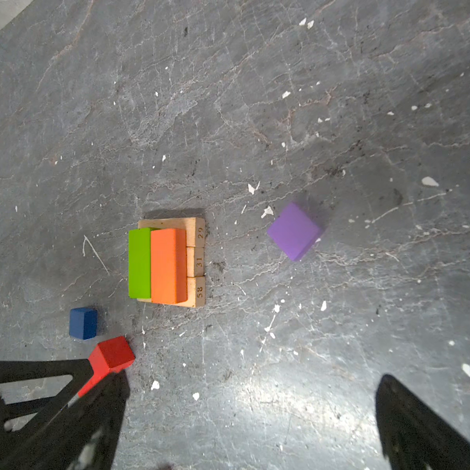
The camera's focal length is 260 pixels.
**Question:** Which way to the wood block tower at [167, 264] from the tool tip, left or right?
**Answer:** left

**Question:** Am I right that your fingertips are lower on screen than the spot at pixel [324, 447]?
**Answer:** no

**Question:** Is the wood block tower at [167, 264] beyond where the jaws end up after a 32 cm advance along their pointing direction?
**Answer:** no

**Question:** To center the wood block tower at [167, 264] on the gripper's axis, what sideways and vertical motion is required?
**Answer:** 6.9 cm left; 3.4 cm down

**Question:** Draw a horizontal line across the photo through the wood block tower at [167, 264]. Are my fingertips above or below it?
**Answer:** below

